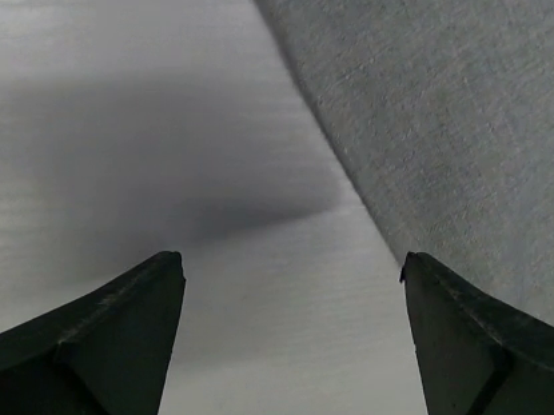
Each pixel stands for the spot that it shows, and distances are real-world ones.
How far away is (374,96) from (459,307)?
0.262 feet

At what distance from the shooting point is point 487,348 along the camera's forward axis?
7.9 centimetres

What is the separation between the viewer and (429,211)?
7.01 inches

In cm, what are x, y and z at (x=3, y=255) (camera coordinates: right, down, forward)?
(-7.5, 1.3, 14.8)

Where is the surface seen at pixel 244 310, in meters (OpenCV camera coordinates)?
(-0.010, 0.034, 0.176)

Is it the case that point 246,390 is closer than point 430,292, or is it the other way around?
point 430,292

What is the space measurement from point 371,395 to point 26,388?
16.4 centimetres

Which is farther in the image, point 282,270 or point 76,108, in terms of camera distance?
point 282,270

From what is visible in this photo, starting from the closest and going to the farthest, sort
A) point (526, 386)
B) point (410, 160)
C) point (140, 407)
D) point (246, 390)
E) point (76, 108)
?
point (526, 386) → point (140, 407) → point (76, 108) → point (410, 160) → point (246, 390)

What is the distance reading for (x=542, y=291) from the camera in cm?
20.8

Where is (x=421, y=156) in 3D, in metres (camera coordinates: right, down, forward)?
(0.048, -0.017, 0.169)

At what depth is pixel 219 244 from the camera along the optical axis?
0.538ft

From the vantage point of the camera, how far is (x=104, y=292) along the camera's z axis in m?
0.11

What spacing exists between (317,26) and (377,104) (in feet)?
0.10

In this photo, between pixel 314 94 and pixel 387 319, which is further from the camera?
pixel 387 319

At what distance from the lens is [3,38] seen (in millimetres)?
127

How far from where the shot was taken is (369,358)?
20.1 cm

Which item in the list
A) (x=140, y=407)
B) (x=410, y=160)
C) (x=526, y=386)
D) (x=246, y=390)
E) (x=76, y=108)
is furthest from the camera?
(x=246, y=390)

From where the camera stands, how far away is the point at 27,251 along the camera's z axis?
0.489 feet

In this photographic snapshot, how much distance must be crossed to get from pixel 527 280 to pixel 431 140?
0.08 metres

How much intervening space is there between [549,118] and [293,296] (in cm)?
10.9

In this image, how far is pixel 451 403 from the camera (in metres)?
0.10

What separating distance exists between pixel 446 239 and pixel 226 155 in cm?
8.6
